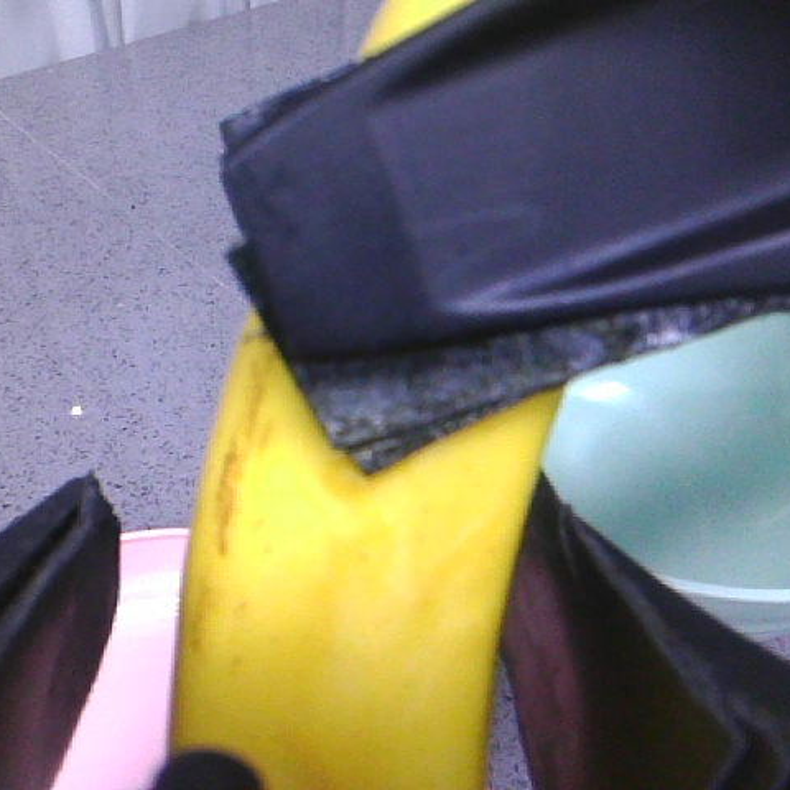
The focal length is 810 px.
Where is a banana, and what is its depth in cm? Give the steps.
Location: (346, 591)
Endpoints: (192, 539), (503, 599)
Apparent size = √((503 - 192)² + (599 - 539)²) = 317 px
Actual size ≈ 3.5 cm
Depth = focal length · actual size / apparent size = 810 · 3.5 / 317 = 8.9 cm
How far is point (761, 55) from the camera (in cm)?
6.8
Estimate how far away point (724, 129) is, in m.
0.069
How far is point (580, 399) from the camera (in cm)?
36.9
